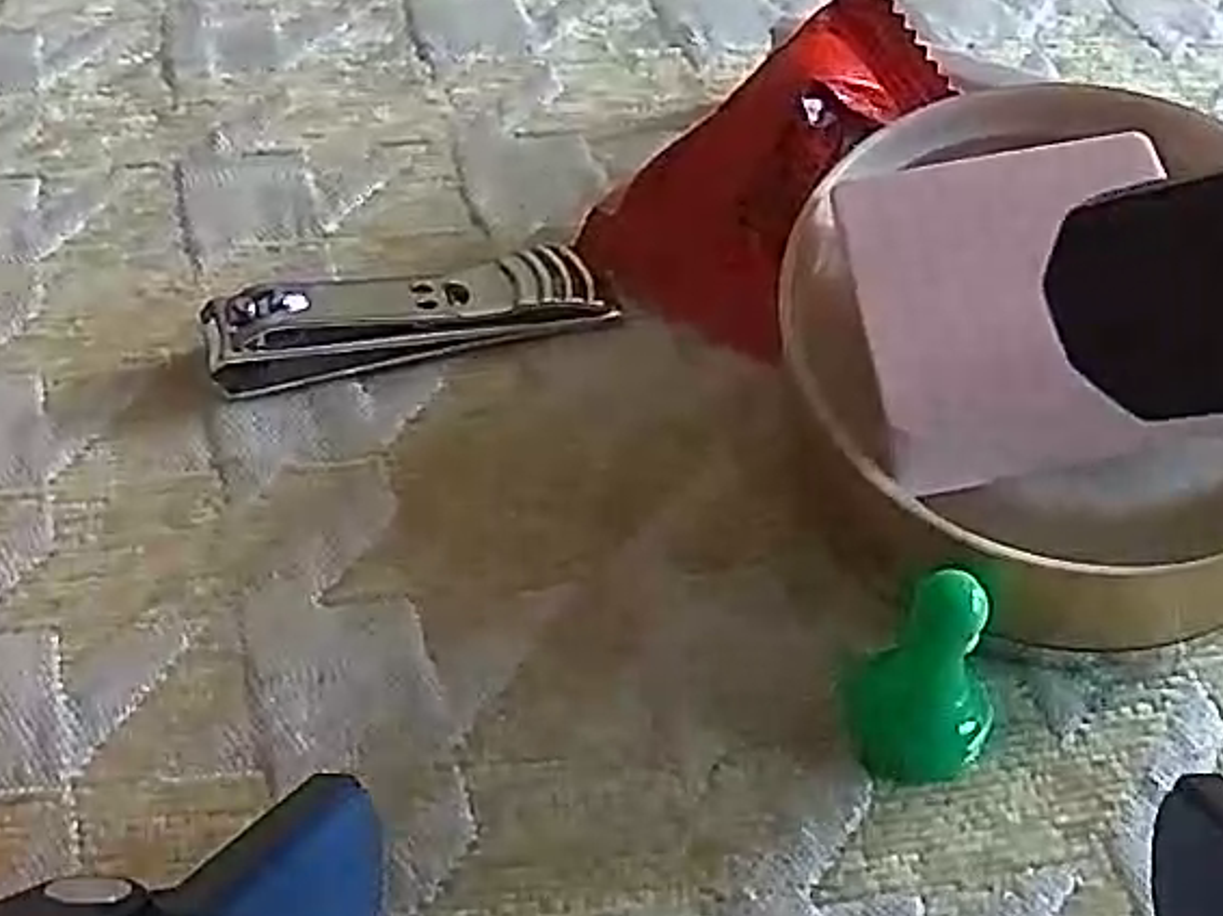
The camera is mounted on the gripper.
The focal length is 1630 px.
Which direction, right or left, would a robot push the nail clipper to get it to the green pawn? right
To place the green pawn at the nail clipper, would a person move it down or up in the picture? up
Does the green pawn measure under 0.03 m across? yes
